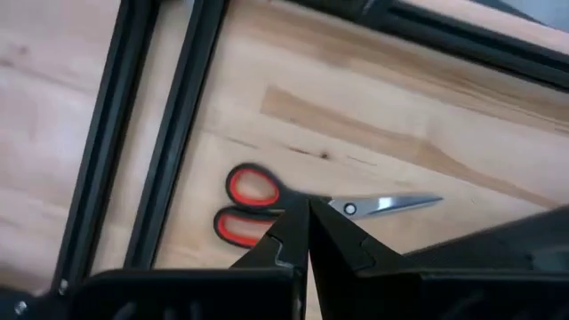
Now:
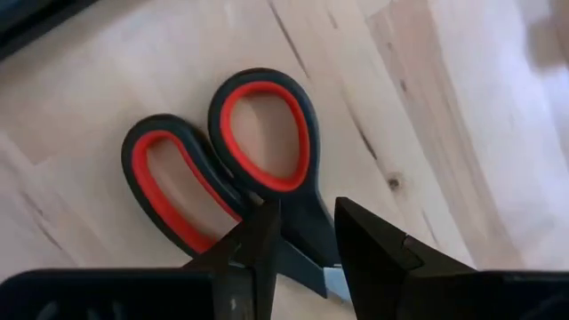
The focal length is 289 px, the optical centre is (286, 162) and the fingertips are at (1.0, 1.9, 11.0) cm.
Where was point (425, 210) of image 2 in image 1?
[348, 154]
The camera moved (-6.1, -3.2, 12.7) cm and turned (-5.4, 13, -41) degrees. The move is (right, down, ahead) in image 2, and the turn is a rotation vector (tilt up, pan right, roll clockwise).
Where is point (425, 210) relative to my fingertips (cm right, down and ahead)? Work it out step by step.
Same point in image 1: (348, 154)
Lens distortion: small
With the camera's turn undone = (348, 154) rotated by (5.4, -13, 41) degrees = (286, 149)
Disparity in x = 286 - 425 = -139 px
Pixels from centre = 286 - 286 = 0 px
Depth = (focal length * move right - pixels from centre * move ahead) / disparity = (289 * (-6.1) - 0 * 12.7) / (-139) = (-1762.9 - 0) / (-139) = -1762.9 / (-139) = 12.7 cm
Right of the camera = (x - centre x) * depth / focal length = (425 - 286) * 12.7 / 289 = 6.1 cm
Down from the camera = (y - centre y) * depth / focal length = (210 - 162) * 12.7 / 289 = 2.1 cm
Offset = (right, down, depth) - fingertips = (6.1, 2.1, 12.7) - (1.0, 1.9, 11.0) = (5.1, 0.2, 1.7) cm
Is that point where the fingertips would close? no
